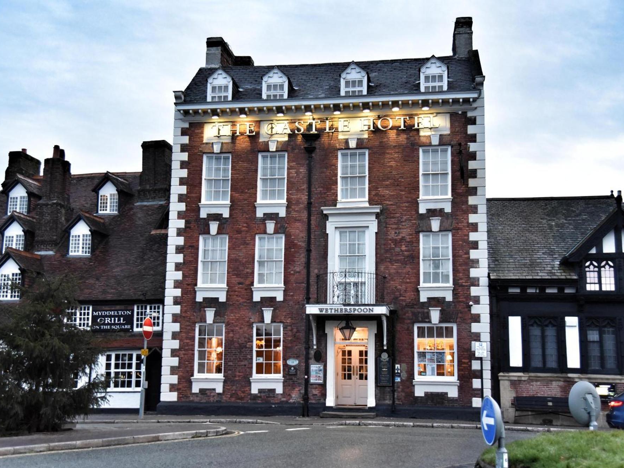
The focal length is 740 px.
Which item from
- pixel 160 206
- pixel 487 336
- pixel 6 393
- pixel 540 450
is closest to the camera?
pixel 540 450

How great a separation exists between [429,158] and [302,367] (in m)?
8.47

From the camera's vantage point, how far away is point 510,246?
1040 inches

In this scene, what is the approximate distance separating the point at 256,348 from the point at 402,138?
353 inches

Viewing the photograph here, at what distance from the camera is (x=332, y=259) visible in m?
25.6

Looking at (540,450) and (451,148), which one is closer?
(540,450)

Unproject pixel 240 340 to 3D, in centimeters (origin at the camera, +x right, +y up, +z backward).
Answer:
(-248, -371, -2577)

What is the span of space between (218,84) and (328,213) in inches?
260

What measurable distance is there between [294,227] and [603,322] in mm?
10846

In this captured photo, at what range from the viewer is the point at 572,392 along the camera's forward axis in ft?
30.8

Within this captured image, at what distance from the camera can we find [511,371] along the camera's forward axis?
24.4 meters

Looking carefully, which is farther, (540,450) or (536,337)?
(536,337)

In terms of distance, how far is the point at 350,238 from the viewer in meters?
25.8

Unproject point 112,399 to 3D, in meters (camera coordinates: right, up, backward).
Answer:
(-7.46, -6.16, -27.58)

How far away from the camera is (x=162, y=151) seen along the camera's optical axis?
32570 mm

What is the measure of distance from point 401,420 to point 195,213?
10291 millimetres

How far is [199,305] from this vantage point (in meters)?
26.2

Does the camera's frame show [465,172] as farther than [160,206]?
No

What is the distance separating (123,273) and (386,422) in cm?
1294

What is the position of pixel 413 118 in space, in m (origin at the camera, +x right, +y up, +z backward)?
(3.59, 4.06, -26.09)

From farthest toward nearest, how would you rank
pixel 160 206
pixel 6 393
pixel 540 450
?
pixel 160 206 > pixel 6 393 > pixel 540 450

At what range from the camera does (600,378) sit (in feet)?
78.3

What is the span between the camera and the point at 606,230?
24.7 m
